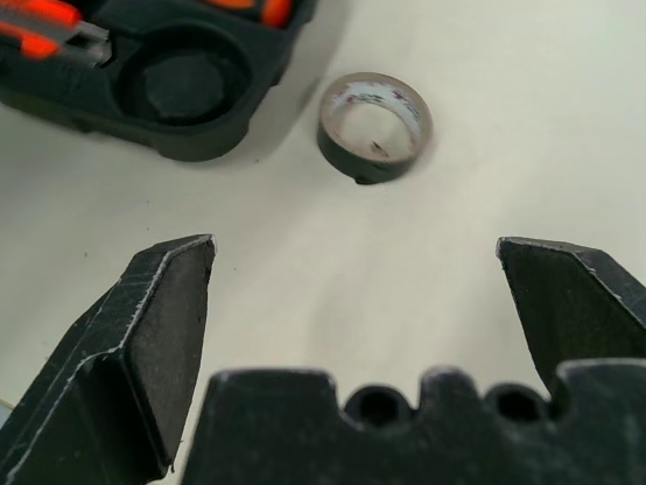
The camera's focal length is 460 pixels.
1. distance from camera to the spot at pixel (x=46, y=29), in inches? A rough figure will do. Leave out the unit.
8
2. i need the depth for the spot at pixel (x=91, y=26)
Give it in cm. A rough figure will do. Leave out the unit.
20
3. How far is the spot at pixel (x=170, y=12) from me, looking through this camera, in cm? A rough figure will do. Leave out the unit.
21
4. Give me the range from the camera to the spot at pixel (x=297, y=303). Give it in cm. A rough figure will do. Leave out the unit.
19
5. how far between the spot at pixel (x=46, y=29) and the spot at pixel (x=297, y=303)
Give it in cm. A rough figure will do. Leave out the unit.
16
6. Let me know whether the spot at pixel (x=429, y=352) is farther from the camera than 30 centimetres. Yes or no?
no
